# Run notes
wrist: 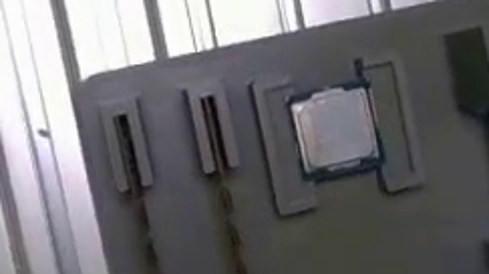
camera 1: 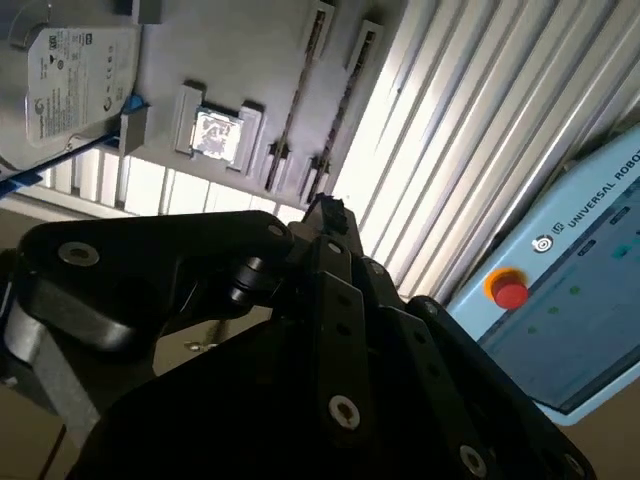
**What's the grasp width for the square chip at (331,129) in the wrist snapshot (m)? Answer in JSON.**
{"estimate_m": 0.033}

